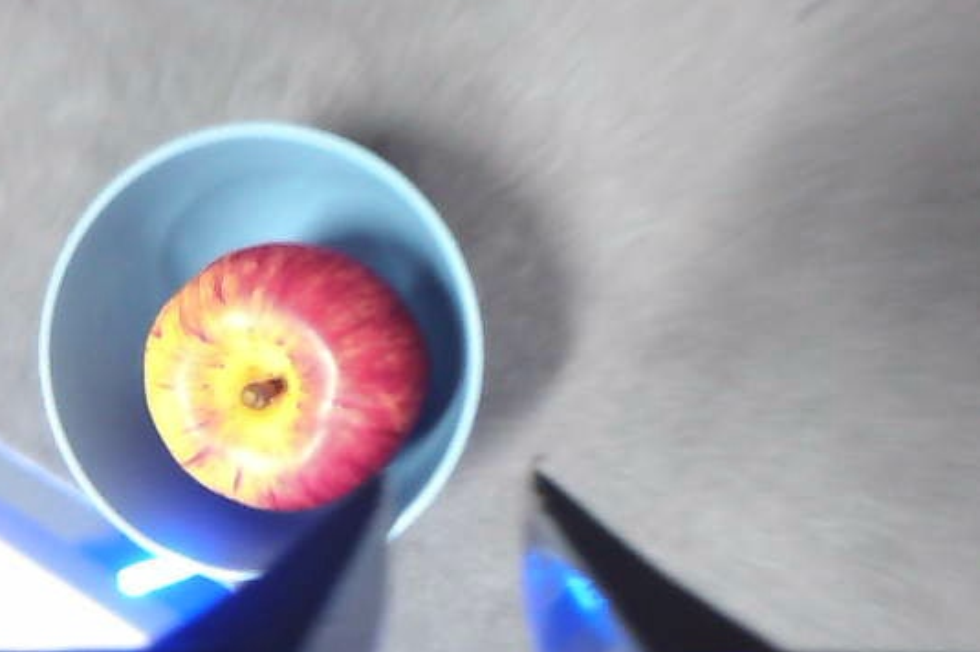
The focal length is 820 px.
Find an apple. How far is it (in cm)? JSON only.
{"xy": [288, 358], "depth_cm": 21.2}
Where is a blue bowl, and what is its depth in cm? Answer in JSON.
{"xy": [215, 193], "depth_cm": 25.0}
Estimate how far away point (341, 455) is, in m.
0.212
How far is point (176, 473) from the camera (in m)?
0.250
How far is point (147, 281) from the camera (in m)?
0.255
